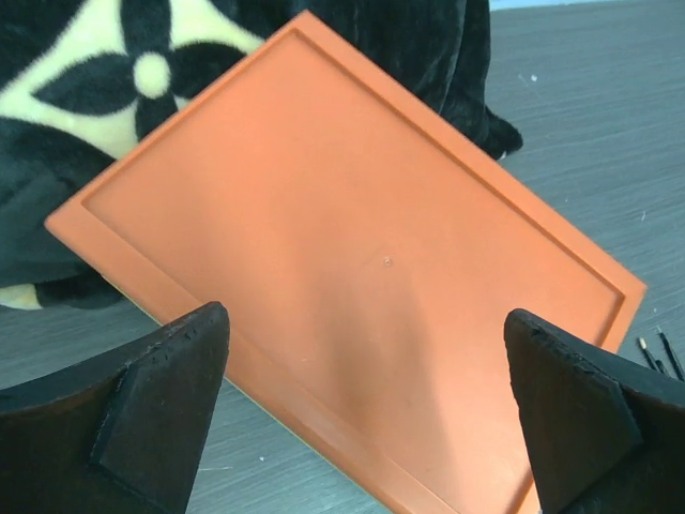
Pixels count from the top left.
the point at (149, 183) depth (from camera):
19.5 cm
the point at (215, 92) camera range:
21.1 cm
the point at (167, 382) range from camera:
10.7 cm
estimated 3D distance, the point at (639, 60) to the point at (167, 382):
71.0 cm
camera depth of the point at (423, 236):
21.0 cm
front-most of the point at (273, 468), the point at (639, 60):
the point at (273, 468)
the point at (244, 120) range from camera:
21.2 cm
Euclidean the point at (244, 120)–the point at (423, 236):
9.6 cm
